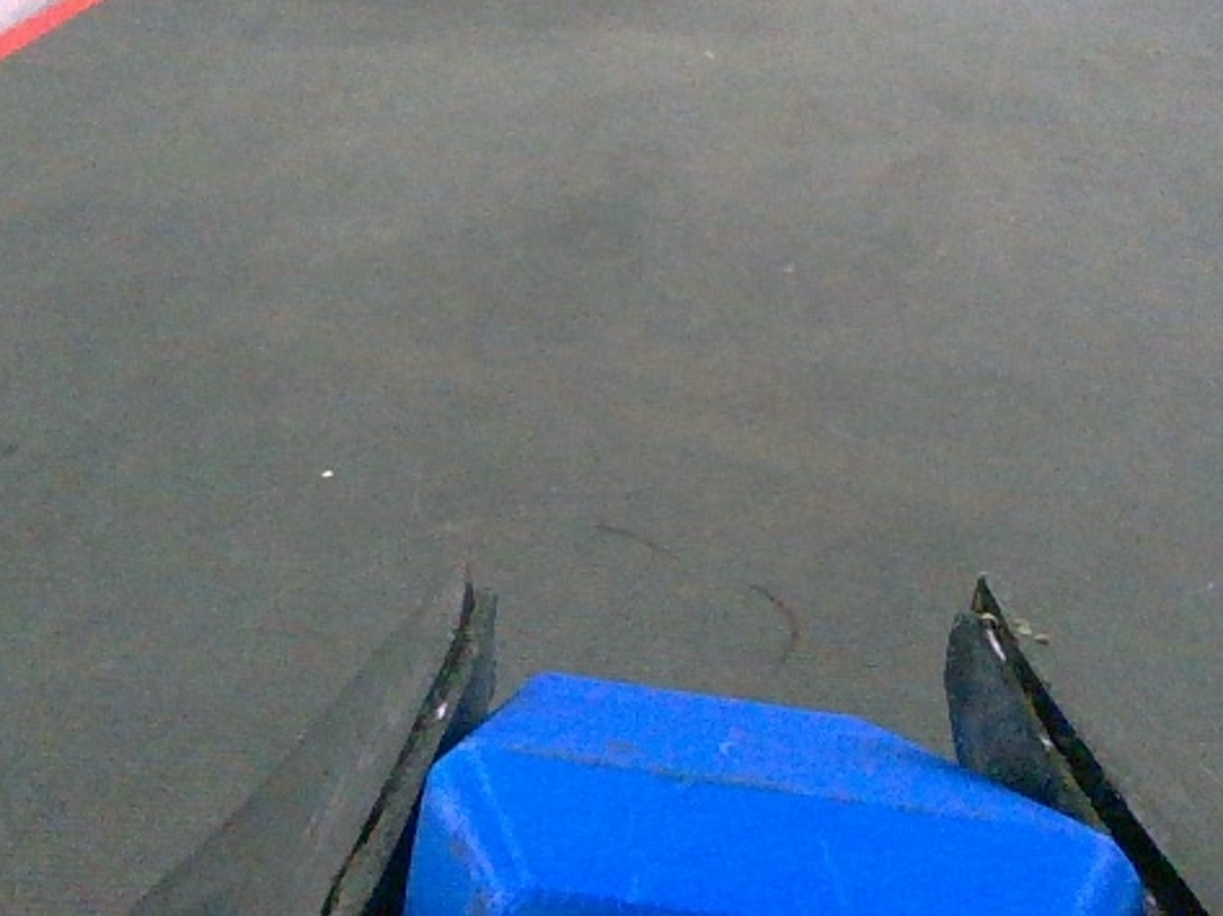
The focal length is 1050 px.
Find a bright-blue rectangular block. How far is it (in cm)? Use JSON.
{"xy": [603, 811], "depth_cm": 6.6}
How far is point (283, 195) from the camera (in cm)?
69.1
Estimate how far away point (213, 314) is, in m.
0.56
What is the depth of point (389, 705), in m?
0.08
